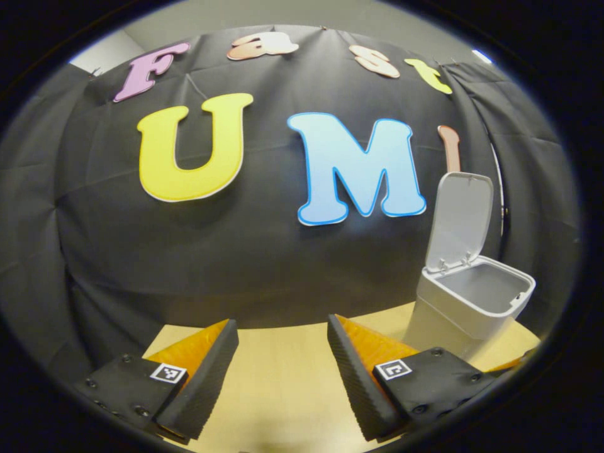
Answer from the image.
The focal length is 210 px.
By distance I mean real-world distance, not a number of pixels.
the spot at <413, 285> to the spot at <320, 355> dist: 41.0 centimeters.
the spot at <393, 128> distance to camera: 49.8 centimeters.
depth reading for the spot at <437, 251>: 30.8 centimeters.
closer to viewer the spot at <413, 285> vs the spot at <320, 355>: The spot at <320, 355>.
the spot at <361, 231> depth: 52.5 centimeters.
